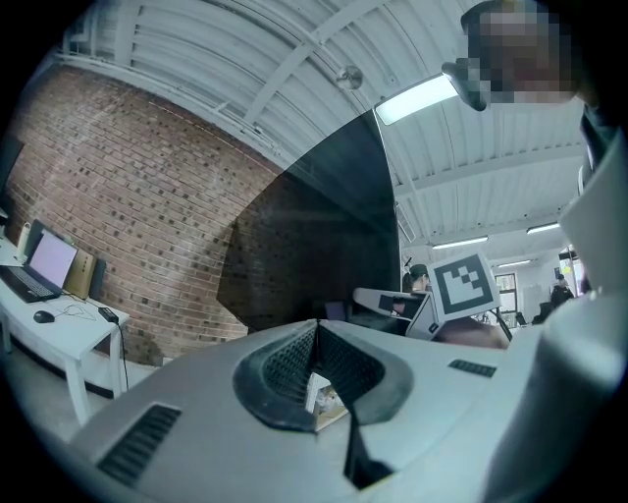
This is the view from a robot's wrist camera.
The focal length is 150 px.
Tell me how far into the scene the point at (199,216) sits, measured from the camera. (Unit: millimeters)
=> Somewhere near 992 mm.
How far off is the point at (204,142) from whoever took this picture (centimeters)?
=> Its depth is about 102.2 cm.
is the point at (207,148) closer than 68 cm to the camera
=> no
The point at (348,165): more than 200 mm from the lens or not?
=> yes
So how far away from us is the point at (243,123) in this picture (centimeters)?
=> Approximately 120.7 cm.
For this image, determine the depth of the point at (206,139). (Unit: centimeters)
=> Depth: 103.5 cm.
